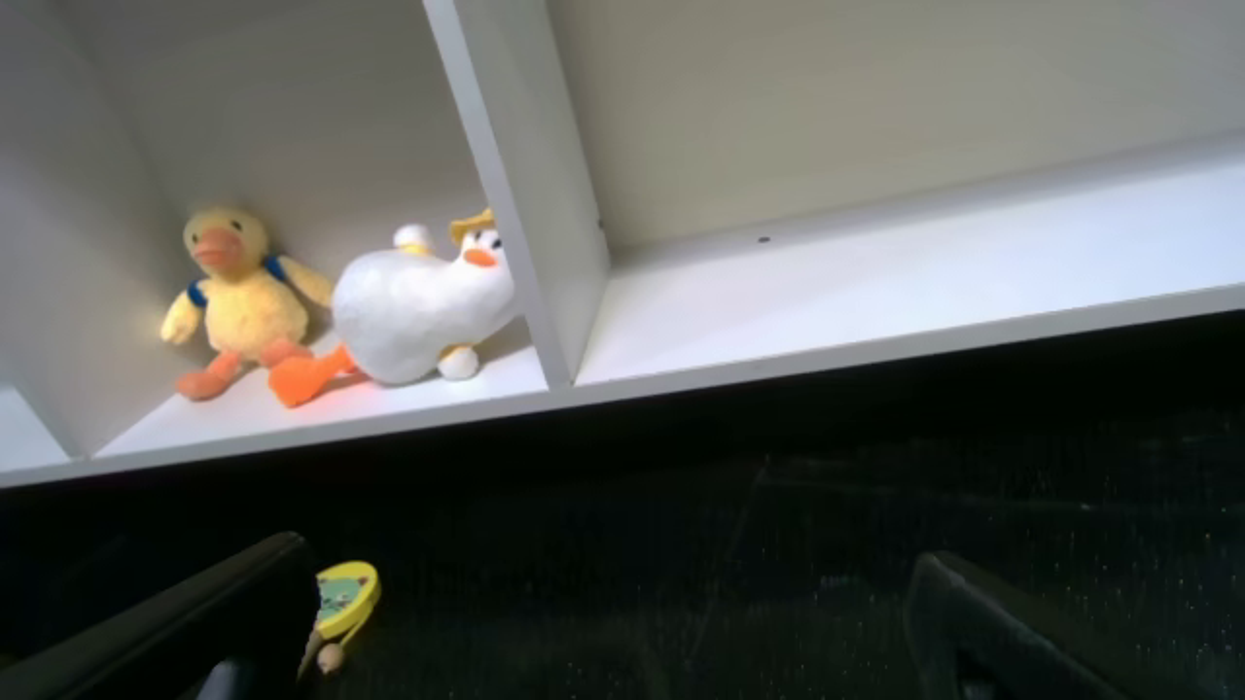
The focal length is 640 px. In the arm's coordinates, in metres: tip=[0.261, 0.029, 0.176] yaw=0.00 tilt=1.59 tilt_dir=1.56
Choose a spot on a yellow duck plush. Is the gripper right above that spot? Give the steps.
Yellow duck plush: pixel (244, 298)
Going straight down, the gripper lands: below the image
Gap right in the image ≈ -0.280 m
Gap up in the image ≈ 0.328 m
Image right, in the arm's axes = (cos(yaw), sin(yaw)) = (cos(0.00), sin(0.00)) = (1.000, 0.000)
Image up, in the arm's axes = (-sin(yaw), cos(yaw)) = (0.000, 1.000)
Move = gap right × image right + gap up × image up = -0.280 × (1.000, 0.000) + 0.328 × (0.000, 1.000) = (-0.280, 0.328) m
Target = tip + move = (0.261, 0.029) + (-0.280, 0.328) = (-0.019, 0.357) m
Length of the move = √((-0.280)² + 0.328²) = 0.431 m
Lined up (within 0.02 m)? 0.431 ≥ 0.02, so no
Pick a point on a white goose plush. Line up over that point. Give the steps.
White goose plush: pixel (421, 304)
Going straight down, the gripper lands: below the image
Gap right in the image ≈ -0.122 m
Gap up in the image ≈ 0.239 m
Image right, in the arm's axes = (cos(yaw), sin(yaw)) = (cos(0.00), sin(0.00)) = (1.000, 0.000)
Image up, in the arm's axes = (-sin(yaw), cos(yaw)) = (0.000, 1.000)
Move = gap right × image right + gap up × image up = -0.122 × (1.000, 0.000) + 0.239 × (0.000, 1.000) = (-0.122, 0.239) m
Target = tip + move = (0.261, 0.029) + (-0.122, 0.239) = (0.139, 0.268) m
Length of the move = √((-0.122)² + 0.239²) = 0.268 m
Lined up before the move (within 0.02 m)? 0.268 ≥ 0.02, so no
